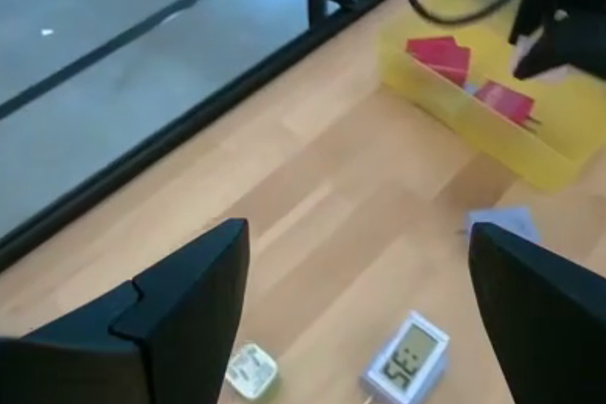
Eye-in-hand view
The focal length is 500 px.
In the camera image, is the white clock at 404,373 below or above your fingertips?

below

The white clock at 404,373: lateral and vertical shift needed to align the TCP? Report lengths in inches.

right 2.3 inches, then down 8.7 inches

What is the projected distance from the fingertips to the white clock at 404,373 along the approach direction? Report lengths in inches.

around 7.6 inches

